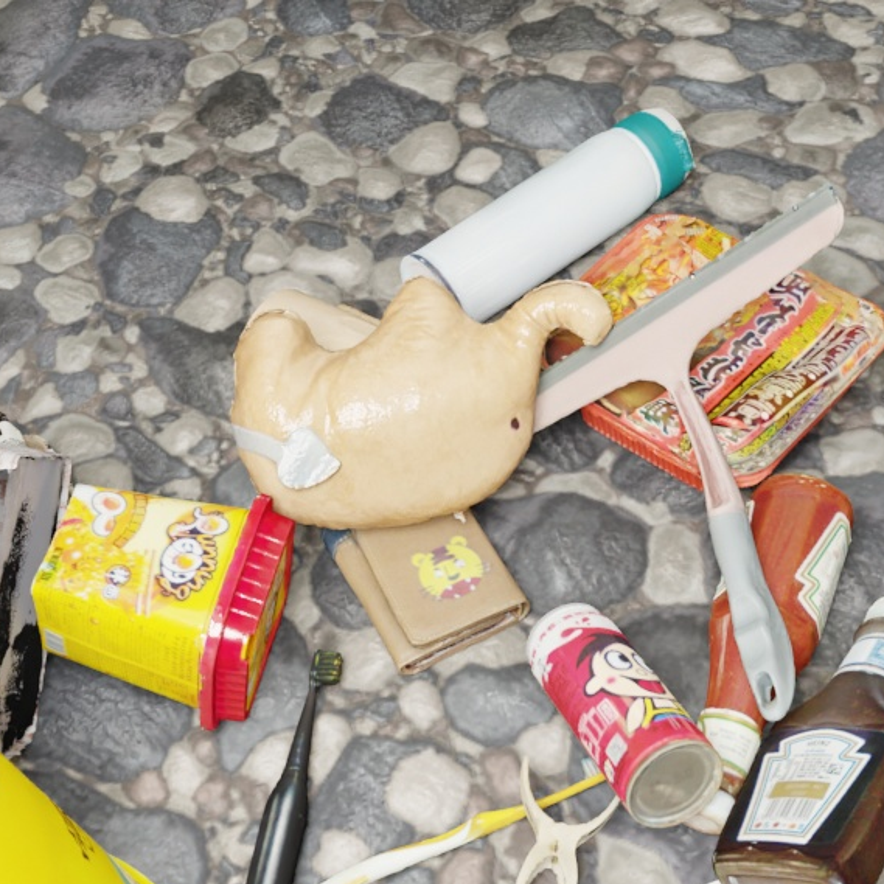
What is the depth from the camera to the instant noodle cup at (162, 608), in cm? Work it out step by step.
Edge pixels: (32, 594), (288, 594)
Real size across the line of sight: about 14.4 cm
Apparent size = 288 - 32 = 256 px
Focal length: about 1430 px
Distance = focal length * real size / apparent size = 1430 * 14.4 / 256 = 80.4 cm
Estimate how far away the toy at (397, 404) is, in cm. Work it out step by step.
Edge pixels: (239, 334), (605, 334)
Real size across the line of sight: about 21.2 cm
Apparent size = 605 - 239 = 366 px
Distance = focal length * real size / apparent size = 1430 * 21.2 / 366 = 82.8 cm
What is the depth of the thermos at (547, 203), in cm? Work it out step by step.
Edge pixels: (446, 289), (684, 131)
Real size across the line of sight: about 19.8 cm
Apparent size = sqrt((684 - 446)^2 + (289 - 131)^2) = 286 px
Distance = focal length * real size / apparent size = 1430 * 19.8 / 286 = 99.0 cm
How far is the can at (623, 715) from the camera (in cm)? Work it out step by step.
Edge pixels: (550, 611), (695, 814)
Real size across the line of sight: about 13.1 cm
Apparent size = sqrt((695 - 550)^2 + (814 - 611)^2) = 249 px
Distance = focal length * real size / apparent size = 1430 * 13.1 / 249 = 75.2 cm
